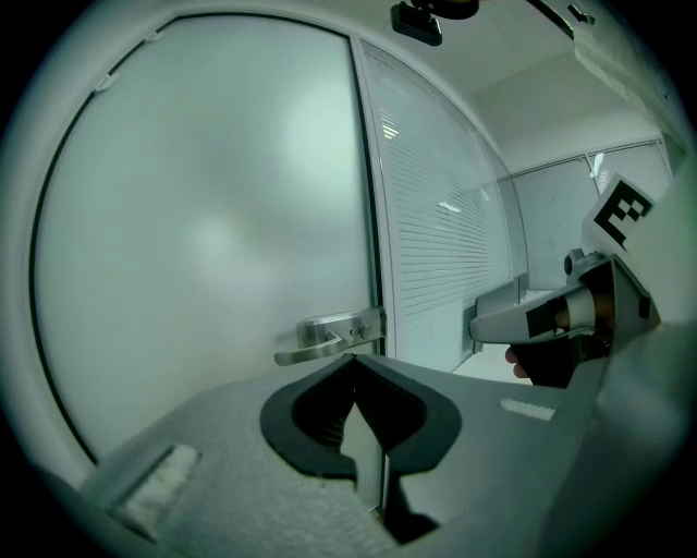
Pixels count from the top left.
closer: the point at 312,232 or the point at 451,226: the point at 312,232
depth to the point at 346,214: 342 millimeters
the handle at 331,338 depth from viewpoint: 290 millimeters
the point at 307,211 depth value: 300 millimeters
